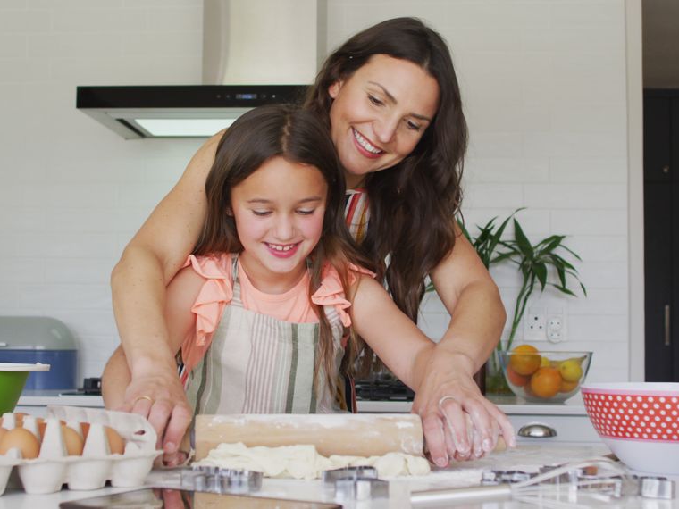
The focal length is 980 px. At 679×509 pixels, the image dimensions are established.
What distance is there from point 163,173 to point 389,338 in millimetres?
1936

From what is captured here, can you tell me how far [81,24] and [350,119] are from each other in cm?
208

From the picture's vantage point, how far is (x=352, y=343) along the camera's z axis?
1612mm

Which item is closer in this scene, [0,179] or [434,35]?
[434,35]

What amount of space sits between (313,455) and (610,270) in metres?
2.46

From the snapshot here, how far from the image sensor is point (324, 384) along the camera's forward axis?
5.08 ft

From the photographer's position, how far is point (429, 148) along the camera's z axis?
1697 mm

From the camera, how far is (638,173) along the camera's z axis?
328cm

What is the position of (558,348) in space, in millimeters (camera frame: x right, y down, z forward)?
(719, 309, 3238)

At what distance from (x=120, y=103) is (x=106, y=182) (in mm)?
584

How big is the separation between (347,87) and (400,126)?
12 centimetres

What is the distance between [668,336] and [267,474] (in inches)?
181

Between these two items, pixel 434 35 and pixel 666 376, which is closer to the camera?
pixel 434 35

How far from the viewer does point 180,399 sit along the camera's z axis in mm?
1135

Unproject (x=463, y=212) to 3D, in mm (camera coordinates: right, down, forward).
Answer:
(408, -140, 3250)

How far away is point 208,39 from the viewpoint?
10.1ft

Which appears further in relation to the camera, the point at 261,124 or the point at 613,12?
the point at 613,12

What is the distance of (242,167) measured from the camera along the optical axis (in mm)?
1450

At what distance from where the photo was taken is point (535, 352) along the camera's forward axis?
108 inches

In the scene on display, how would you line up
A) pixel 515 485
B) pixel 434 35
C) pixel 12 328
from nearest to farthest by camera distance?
pixel 515 485 → pixel 434 35 → pixel 12 328

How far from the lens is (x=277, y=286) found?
5.13ft

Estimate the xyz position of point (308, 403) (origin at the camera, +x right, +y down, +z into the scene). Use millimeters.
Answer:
(-48, 230, 1518)

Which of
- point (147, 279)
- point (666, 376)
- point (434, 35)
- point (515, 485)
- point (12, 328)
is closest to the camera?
point (515, 485)
